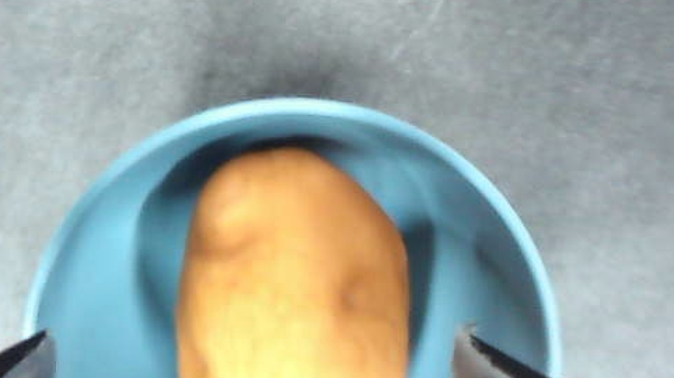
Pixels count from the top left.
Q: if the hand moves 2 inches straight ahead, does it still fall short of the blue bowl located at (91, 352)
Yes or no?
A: No
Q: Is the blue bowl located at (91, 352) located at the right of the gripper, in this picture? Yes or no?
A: No
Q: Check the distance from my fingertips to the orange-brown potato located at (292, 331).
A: 7 millimeters
